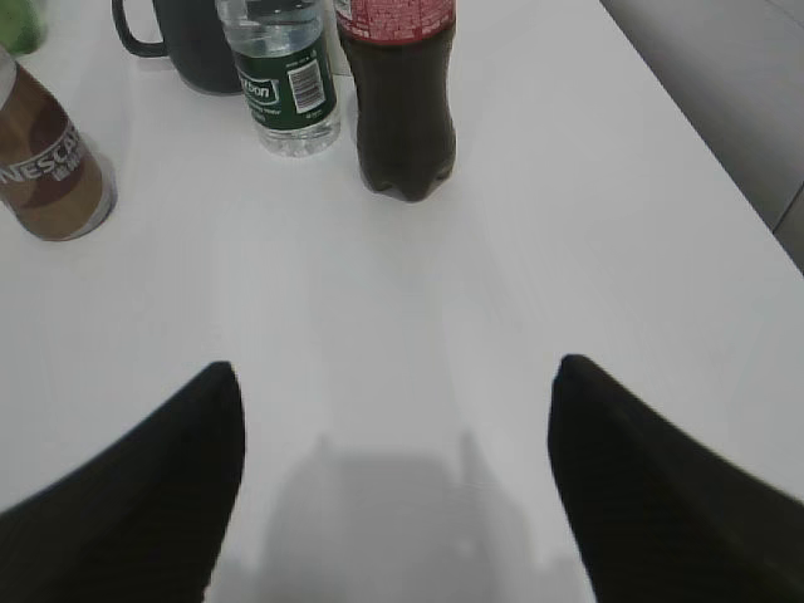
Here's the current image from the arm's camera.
1. What is the remaining forward travel for the fingers to reach the bottle @ (50, 156)? Answer in a sentence.
The forward offset of the bottle @ (50, 156) from the gripper's fingertips along the gripper's axis is 224 millimeters.
2. How far does the bottle @ (50, 156) sit to either side of the jaws? Answer in a sentence.
The side-to-side move that centers the gripper on the bottle @ (50, 156) is 176 millimeters left.
